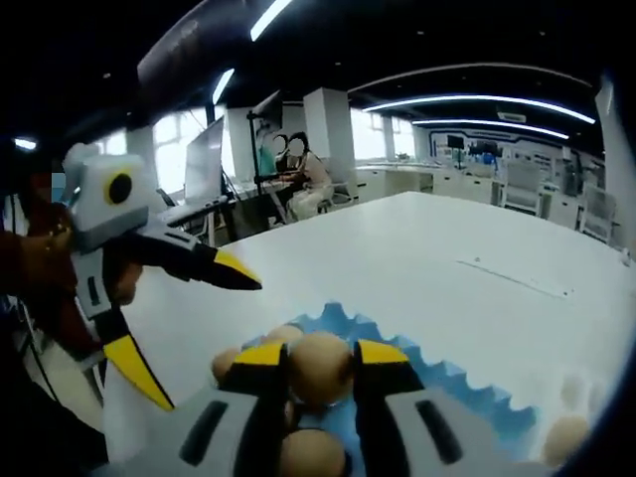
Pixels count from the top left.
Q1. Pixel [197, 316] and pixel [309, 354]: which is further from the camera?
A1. pixel [197, 316]

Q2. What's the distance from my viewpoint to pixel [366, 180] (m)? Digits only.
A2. 3.26

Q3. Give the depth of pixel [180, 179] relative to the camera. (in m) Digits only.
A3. 3.29

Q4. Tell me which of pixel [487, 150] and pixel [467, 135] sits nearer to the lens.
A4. pixel [487, 150]

